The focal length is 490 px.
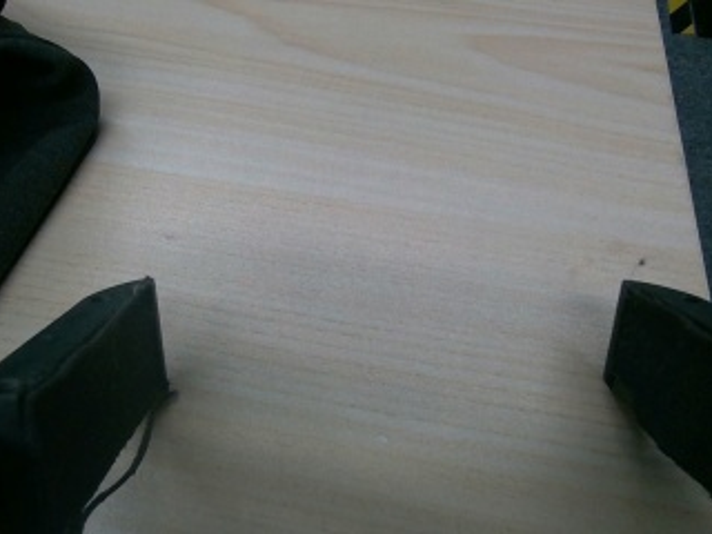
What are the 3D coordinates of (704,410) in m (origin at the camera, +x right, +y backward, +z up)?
(0.049, -0.069, -0.020)

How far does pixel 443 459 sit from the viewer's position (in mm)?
94

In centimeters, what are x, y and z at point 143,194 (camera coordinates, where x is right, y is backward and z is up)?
(-5.3, -12.0, 1.8)

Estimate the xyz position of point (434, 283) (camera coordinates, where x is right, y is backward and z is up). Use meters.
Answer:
(0.018, -0.111, -0.004)

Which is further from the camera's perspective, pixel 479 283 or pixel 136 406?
pixel 479 283

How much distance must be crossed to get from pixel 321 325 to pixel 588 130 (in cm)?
9.1

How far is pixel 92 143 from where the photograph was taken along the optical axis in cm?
12.7

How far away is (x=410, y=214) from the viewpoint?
0.391 feet

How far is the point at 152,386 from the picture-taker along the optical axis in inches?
3.00

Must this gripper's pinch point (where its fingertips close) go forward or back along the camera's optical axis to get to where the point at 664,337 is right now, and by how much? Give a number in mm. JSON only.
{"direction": "back", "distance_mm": 38}

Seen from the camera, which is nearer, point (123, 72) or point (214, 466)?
point (214, 466)

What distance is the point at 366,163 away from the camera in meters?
0.126

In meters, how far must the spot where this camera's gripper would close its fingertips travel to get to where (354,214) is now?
0.021

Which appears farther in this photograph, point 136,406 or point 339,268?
point 339,268

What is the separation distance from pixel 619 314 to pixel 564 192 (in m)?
0.048

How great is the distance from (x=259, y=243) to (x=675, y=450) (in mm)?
88

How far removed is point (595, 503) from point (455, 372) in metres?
0.034

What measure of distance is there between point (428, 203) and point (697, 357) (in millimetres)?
66

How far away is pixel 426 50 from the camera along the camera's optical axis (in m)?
0.146

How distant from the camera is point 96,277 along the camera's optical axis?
4.30 inches

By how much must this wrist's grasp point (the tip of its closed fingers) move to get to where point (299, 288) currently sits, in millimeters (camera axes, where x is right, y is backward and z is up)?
(-18, 3, 2)

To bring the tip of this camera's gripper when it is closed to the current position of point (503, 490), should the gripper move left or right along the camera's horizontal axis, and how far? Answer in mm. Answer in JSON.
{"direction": "right", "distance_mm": 22}

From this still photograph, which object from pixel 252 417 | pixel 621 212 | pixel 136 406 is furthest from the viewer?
pixel 621 212

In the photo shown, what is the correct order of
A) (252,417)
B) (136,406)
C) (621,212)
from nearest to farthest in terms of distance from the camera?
(136,406) < (252,417) < (621,212)

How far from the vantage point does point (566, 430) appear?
9.7 centimetres

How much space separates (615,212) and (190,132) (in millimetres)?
112

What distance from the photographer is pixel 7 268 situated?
10.9 centimetres
